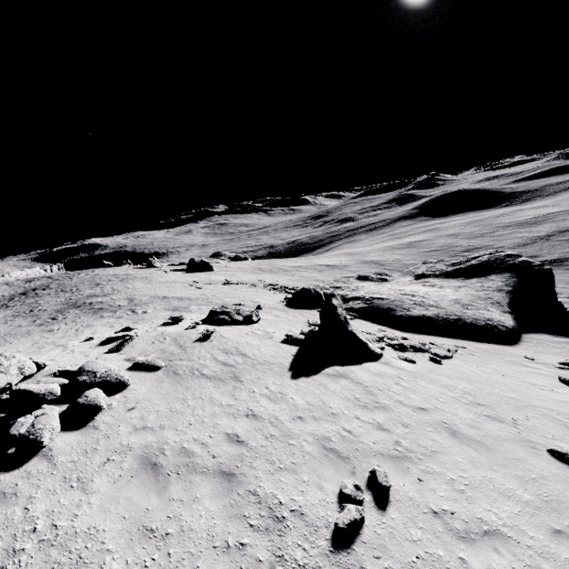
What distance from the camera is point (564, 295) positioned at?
33.0 metres

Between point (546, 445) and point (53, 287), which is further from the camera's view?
point (53, 287)

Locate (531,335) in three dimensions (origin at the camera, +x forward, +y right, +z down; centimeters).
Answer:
(2277, 1923, 397)

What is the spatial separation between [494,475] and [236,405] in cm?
704

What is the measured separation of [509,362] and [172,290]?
104ft

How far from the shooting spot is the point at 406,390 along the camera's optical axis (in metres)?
11.1

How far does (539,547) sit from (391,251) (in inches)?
2829

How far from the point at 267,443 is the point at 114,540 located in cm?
363

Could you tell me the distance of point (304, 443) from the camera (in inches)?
309

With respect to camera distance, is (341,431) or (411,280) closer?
(341,431)

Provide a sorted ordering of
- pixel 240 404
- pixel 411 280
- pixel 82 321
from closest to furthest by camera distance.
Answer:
pixel 240 404, pixel 82 321, pixel 411 280

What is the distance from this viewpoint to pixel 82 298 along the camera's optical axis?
1329 inches

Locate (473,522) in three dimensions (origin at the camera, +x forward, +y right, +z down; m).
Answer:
(6.03, 3.87, 4.90)

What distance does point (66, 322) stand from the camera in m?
23.7

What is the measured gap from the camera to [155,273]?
5164 centimetres

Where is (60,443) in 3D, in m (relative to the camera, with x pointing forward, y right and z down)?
(7.04, -5.37, 3.82)

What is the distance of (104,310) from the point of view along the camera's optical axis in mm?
26275

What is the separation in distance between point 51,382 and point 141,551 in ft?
20.3

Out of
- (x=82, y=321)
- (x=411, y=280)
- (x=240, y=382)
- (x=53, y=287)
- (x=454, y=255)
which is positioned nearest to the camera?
(x=240, y=382)

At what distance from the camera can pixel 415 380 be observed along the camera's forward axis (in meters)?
12.3

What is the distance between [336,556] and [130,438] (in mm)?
5365

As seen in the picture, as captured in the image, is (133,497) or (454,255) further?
(454,255)

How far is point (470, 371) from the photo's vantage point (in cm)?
1419
